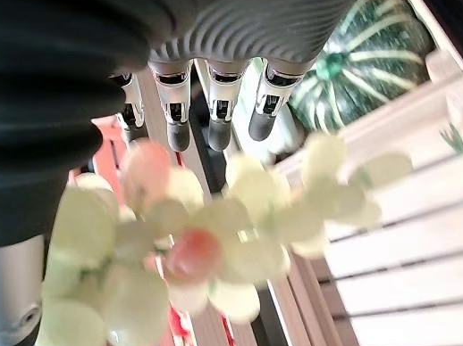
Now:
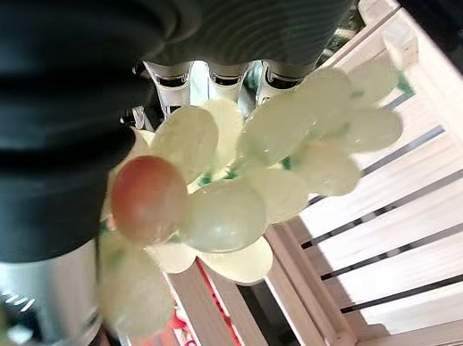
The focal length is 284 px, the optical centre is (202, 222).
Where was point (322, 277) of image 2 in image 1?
[334, 317]
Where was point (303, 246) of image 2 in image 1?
[321, 283]
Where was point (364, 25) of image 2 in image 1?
[428, 80]
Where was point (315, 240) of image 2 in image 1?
[335, 280]
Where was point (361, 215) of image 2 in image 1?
[387, 263]
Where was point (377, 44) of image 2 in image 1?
[439, 101]
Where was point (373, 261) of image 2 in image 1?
[389, 312]
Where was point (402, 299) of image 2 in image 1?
out of view
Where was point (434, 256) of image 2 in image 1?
[455, 321]
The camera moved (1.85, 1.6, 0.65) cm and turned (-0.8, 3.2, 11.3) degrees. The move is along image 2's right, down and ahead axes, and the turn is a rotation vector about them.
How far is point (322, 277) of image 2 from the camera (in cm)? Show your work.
Same point in image 1: (334, 317)
Lens distortion: small
With the camera's turn undone = (334, 317) rotated by (0.8, -3.2, -11.3) degrees = (330, 285)
Shift in x = 330 - 322 = 8 px, too small to triangulate
Depth by eye ≈ 62.8 cm
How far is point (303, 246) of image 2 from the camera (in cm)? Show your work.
Same point in image 1: (321, 283)
Lens distortion: small
With the camera's turn undone = (321, 283) rotated by (0.8, -3.2, -11.3) degrees = (312, 255)
Shift in x = 312 - 303 = 9 px, too small to triangulate
Depth by eye ≈ 64.2 cm
